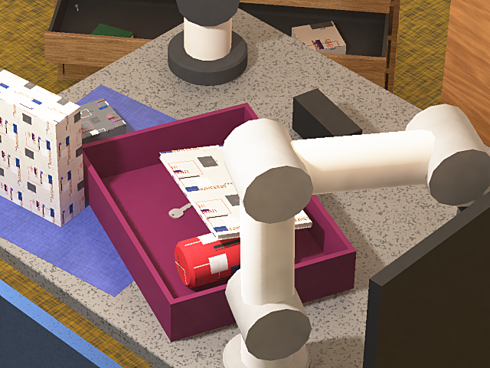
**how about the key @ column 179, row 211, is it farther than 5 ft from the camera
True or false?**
true

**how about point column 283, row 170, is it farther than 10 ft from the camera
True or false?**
false

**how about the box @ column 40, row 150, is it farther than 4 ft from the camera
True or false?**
true

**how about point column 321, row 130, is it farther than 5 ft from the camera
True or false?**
true

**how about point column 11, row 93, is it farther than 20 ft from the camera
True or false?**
false

